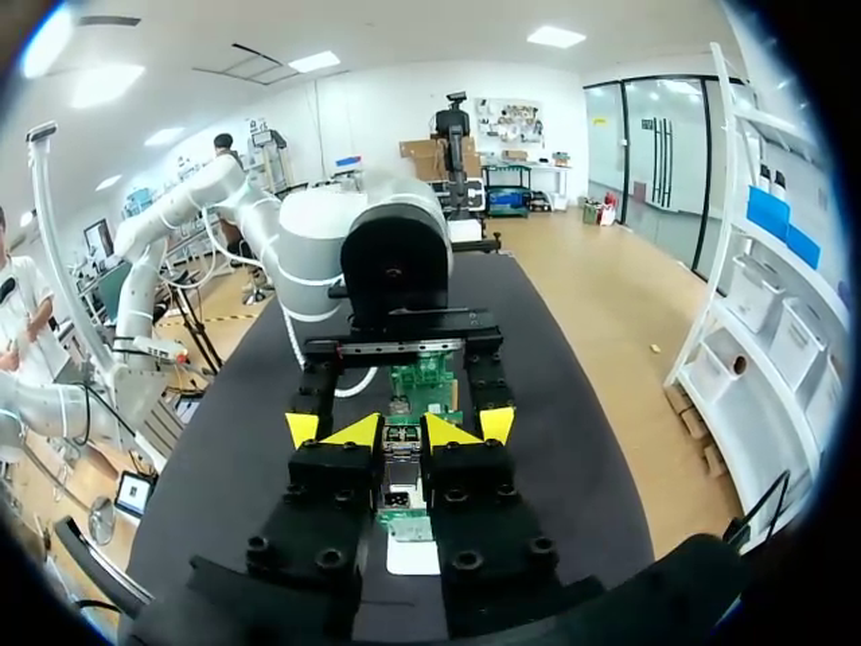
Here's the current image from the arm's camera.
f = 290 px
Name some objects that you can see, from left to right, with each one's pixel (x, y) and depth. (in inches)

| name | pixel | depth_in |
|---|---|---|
| cardboard box | [427, 156] | 118.9 |
| blue bin | [514, 198] | 136.6 |
| white storage bin | [560, 202] | 142.7 |

